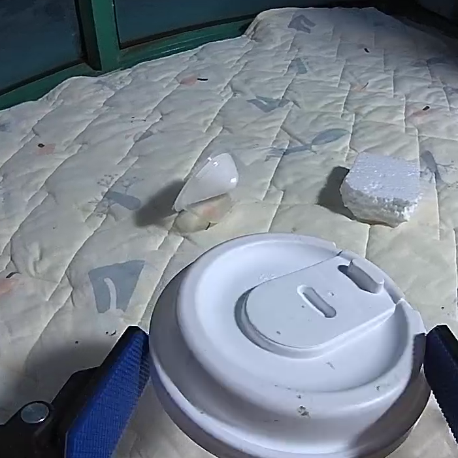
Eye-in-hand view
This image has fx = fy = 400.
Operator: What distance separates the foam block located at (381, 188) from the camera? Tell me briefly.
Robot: About 12.8 inches from the camera.
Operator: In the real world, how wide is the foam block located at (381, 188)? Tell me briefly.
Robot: Looks like 2.6 inches.
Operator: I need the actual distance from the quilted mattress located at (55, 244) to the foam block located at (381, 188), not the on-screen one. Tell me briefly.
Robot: approx 10.8 inches
